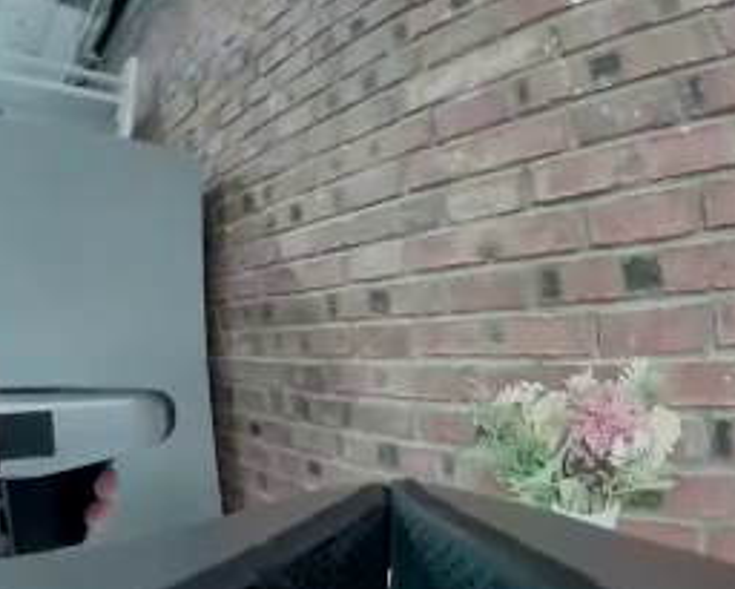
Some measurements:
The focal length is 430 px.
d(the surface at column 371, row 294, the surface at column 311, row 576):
0.60 metres
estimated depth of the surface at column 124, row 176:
0.79 metres
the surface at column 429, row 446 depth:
0.60 metres
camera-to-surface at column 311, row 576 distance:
0.08 metres
